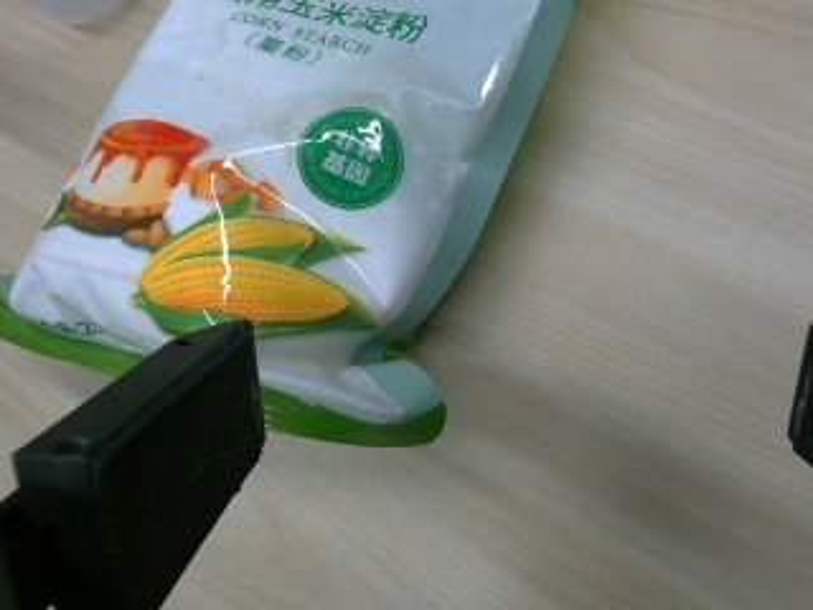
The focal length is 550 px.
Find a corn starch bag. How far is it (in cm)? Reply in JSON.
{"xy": [278, 196], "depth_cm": 13.0}
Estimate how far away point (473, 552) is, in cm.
14.6
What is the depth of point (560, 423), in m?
0.149
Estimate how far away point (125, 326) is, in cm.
13.3
